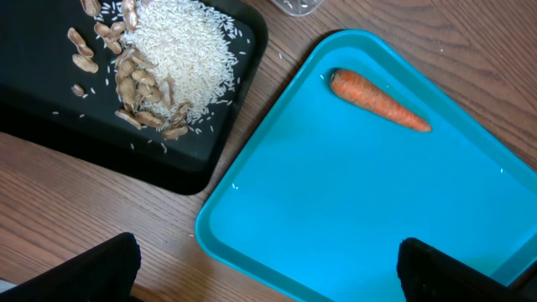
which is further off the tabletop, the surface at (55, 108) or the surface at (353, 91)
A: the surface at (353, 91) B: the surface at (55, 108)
A
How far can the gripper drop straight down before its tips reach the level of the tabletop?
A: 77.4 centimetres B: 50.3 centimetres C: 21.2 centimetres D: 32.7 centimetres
C
